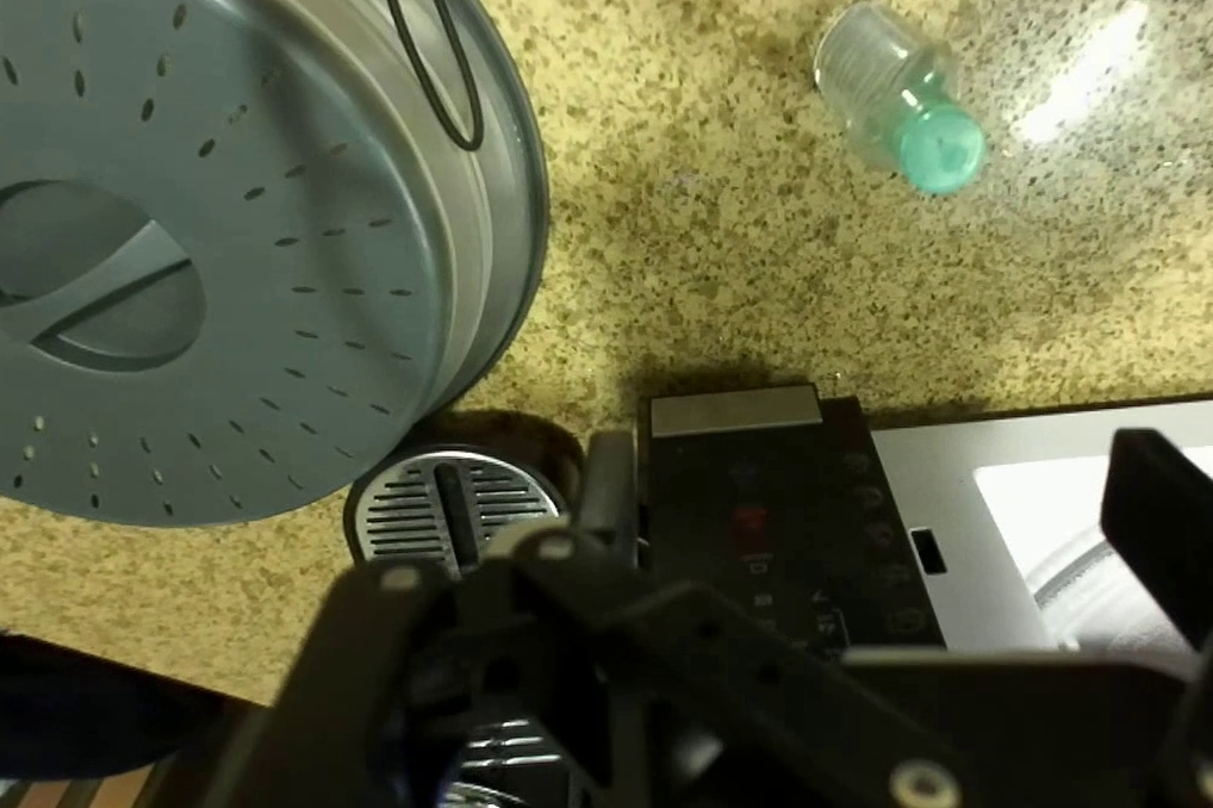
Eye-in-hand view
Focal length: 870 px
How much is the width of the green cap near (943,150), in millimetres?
25 millimetres
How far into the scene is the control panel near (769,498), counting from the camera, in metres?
0.326 metres
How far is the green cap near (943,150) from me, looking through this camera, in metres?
0.232 metres
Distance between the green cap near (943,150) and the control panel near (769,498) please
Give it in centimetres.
14.7 centimetres
